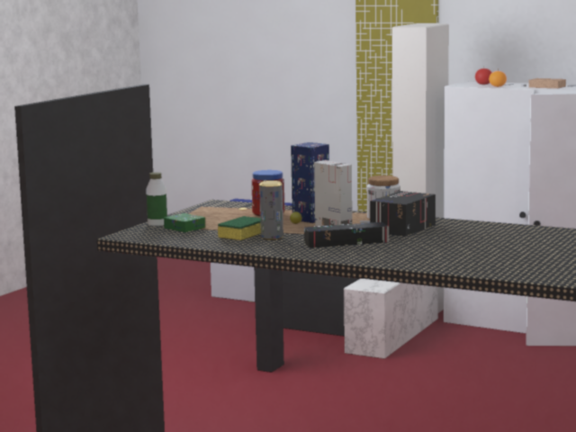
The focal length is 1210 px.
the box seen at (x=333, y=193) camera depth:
290cm.
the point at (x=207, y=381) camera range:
440cm.
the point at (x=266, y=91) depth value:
603cm.
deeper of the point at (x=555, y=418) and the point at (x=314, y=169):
The point at (x=555, y=418).
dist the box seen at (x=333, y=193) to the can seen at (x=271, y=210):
17cm.
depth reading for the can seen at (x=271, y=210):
283cm.
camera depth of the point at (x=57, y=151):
306cm.
